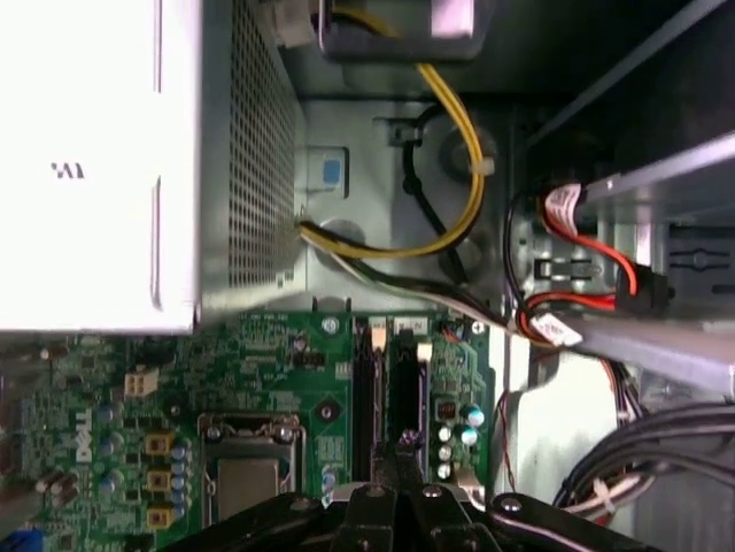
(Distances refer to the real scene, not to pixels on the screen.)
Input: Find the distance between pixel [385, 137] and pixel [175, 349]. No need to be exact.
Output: 6 inches
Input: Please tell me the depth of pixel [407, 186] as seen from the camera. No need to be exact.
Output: 9 inches
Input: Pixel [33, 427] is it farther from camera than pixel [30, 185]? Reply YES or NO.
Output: YES
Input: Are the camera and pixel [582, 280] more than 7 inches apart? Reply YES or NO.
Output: YES
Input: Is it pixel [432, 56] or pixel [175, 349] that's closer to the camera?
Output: pixel [432, 56]
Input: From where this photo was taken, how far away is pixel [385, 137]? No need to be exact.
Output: 9 inches
